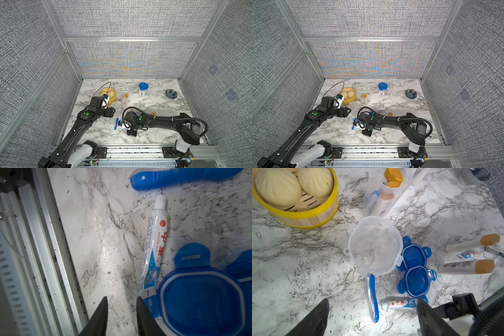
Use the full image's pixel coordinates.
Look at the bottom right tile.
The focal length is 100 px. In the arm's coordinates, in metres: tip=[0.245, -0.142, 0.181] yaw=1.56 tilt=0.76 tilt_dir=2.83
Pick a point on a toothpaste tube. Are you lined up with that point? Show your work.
Toothpaste tube: pixel (399, 303)
Spot straight below the gripper: (351, 284)
Gap right in the image: about 0.122 m
Gap up in the image: about -0.047 m
Image right, in the arm's axes = (cos(yaw), sin(yaw)) = (cos(1.56), sin(1.56)) = (0.011, 1.000)
Image up, in the arm's axes = (-sin(yaw), cos(yaw)) = (-1.000, 0.011)
Move = gap right * image right + gap up * image up = 0.122 * (0.011, 1.000) + (-0.047) * (-1.000, 0.011) = (0.048, 0.121) m
Goal = tip + move = (0.245, -0.142) + (0.048, 0.121) = (0.293, -0.021) m
Length of the move = sqrt(0.048^2 + 0.121^2) = 0.130 m
Lined up (within 0.02 m)? 0.130 >= 0.02, so no
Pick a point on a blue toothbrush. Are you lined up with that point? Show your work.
Blue toothbrush: pixel (372, 298)
Spot straight below the gripper: (351, 284)
Gap right in the image: about 0.045 m
Gap up in the image: about -0.027 m
Image right, in the arm's axes = (cos(yaw), sin(yaw)) = (cos(1.56), sin(1.56)) = (0.011, 1.000)
Image up, in the arm's axes = (-sin(yaw), cos(yaw)) = (-1.000, 0.011)
Move = gap right * image right + gap up * image up = 0.045 * (0.011, 1.000) + (-0.027) * (-1.000, 0.011) = (0.027, 0.045) m
Goal = tip + move = (0.245, -0.142) + (0.027, 0.045) = (0.272, -0.097) m
Length of the move = sqrt(0.027^2 + 0.045^2) = 0.052 m
Lined up (within 0.02 m)? 0.052 >= 0.02, so no
